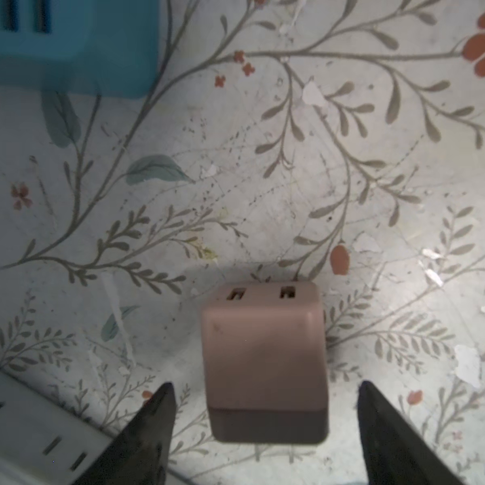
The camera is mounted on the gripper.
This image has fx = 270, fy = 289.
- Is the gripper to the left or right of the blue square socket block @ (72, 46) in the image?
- right
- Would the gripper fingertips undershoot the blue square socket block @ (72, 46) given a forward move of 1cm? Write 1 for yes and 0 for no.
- 1
